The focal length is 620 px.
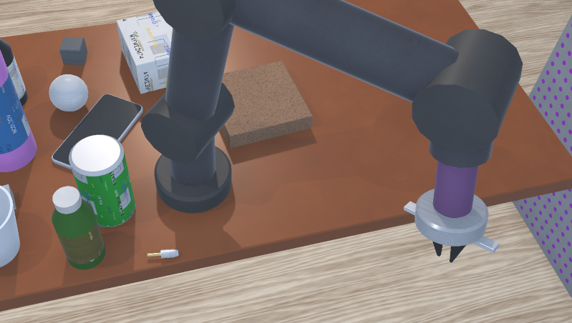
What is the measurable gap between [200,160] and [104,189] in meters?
0.12

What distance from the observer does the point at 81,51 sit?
100.9 centimetres

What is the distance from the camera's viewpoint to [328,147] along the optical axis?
37.34 inches

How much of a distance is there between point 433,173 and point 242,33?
16.66 inches

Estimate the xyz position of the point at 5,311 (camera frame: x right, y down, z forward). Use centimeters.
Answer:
(-78.5, 42.1, 173.0)

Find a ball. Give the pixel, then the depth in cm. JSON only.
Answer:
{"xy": [68, 93], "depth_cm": 91.8}

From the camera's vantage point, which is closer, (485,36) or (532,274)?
(485,36)

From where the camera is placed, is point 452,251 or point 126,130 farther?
point 126,130

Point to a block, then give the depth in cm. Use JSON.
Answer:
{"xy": [73, 51], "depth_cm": 99.9}

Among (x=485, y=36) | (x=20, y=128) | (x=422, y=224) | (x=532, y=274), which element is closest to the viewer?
(x=485, y=36)

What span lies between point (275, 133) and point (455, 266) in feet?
3.85

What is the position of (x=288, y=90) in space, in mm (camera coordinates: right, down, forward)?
(3, -112, 978)

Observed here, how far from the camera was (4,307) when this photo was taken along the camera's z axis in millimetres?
775

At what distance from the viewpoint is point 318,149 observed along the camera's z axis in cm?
94.4

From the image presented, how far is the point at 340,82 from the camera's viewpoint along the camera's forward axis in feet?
3.41

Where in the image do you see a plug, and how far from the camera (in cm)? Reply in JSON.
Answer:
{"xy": [165, 254], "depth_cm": 80.4}

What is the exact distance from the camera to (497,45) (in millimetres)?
581

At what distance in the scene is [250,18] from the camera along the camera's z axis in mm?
578

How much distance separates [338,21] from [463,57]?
0.12 metres

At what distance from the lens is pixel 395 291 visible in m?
1.85

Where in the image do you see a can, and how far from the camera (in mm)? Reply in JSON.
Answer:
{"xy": [103, 179], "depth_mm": 749}
